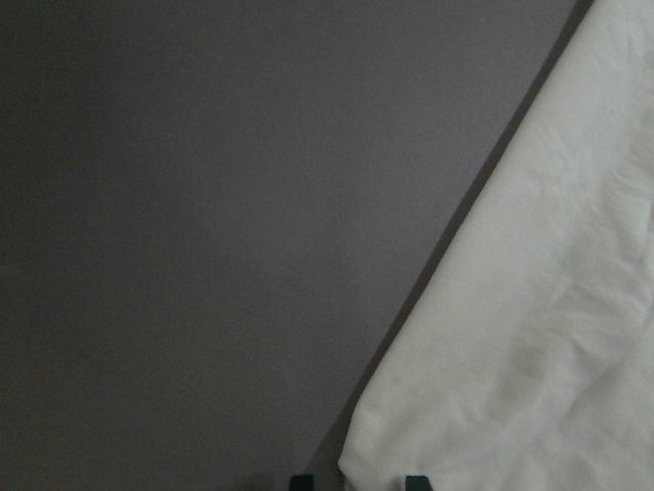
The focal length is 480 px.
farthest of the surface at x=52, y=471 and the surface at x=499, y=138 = surface at x=499, y=138
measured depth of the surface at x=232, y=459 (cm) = 15.6
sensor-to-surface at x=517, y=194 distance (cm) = 19.4
